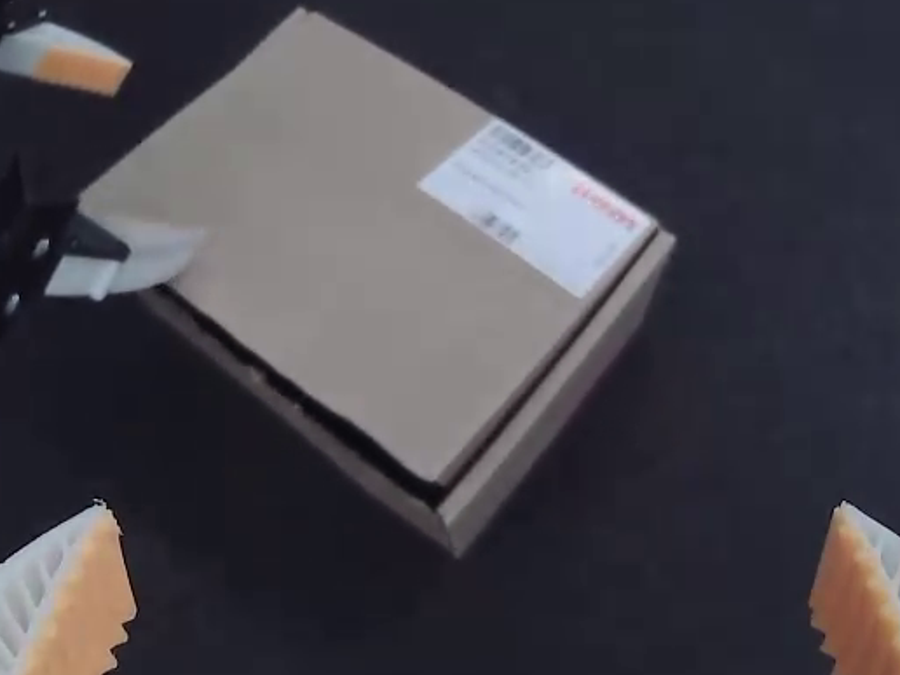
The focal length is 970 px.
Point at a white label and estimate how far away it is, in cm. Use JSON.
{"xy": [501, 182], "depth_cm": 32.3}
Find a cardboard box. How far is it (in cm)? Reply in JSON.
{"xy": [419, 283], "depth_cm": 30.9}
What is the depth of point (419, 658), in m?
0.370
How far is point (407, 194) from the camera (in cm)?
32.1
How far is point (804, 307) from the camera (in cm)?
41.0
